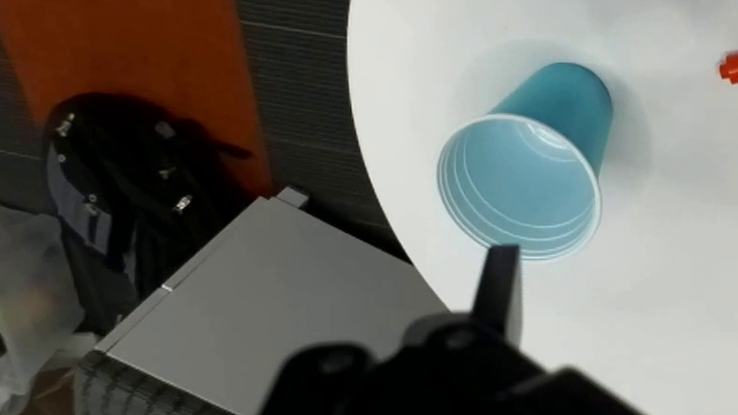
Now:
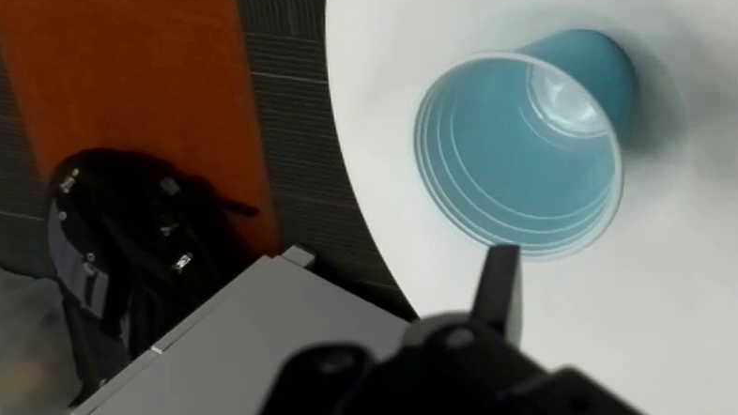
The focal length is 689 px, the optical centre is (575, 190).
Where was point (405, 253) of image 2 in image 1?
[414, 233]
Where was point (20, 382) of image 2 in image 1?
[26, 311]
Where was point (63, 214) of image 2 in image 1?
[62, 157]
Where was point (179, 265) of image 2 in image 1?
[180, 206]
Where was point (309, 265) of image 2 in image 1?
[303, 205]
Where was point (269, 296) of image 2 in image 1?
[268, 236]
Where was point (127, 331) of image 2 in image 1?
[132, 268]
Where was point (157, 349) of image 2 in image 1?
[167, 287]
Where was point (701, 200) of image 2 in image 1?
[664, 200]
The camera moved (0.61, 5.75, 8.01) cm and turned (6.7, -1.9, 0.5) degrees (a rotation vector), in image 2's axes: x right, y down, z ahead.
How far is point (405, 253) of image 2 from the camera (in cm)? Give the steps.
Same point in image 1: (414, 233)
Lens distortion: small
Without the rotation = (414, 233) rotated by (-6.7, 1.9, -0.5) degrees = (437, 316)
Disparity in y = 316 - 253 = 63 px
Pixels from centre = 316 - 190 = 126 px
Depth = (focal length * move down - pixels from centre * move ahead) / disparity = (689 * 5.75 - 126 * 8.01) / 63 = (3961.75 - 1009.26) / 63 = 2952.49 / 63 = 46.9 cm
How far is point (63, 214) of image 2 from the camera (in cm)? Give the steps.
Same point in image 1: (62, 157)
Lens distortion: small
Without the rotation = (62, 157) rotated by (-6.7, 1.9, -0.5) degrees = (96, 242)
Disparity in x = 96 - 63 = 33 px
Pixels from centre = 96 - 575 = -479 px
Depth = (focal length * move right - pixels from centre * move ahead) / disparity = (689 * 0.61 - (-479) * 8.01) / 33 = (420.29 - (-3836.79)) / 33 = 4257.08 / 33 = 129.0 cm
